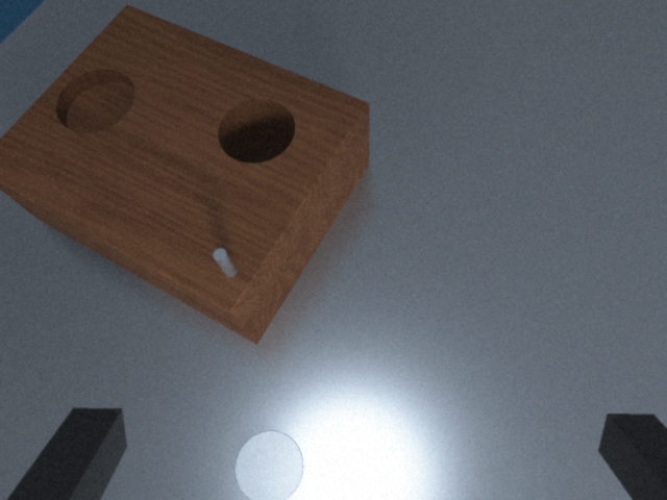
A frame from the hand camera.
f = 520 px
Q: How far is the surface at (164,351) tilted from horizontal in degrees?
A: 0
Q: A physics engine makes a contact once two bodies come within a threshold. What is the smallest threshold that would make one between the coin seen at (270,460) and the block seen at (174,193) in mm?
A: 34
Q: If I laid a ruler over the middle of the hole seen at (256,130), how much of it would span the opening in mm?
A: 30
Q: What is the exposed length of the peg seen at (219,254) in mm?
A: 15
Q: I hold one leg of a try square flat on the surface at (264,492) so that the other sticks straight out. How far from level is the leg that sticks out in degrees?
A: 90
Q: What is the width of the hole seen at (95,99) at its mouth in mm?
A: 33
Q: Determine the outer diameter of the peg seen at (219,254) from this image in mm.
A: 4
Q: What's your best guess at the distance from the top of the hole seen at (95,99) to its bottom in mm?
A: 8
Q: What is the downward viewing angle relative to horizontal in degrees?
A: 66
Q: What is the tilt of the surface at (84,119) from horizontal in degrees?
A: 0
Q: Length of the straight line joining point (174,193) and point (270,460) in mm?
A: 105
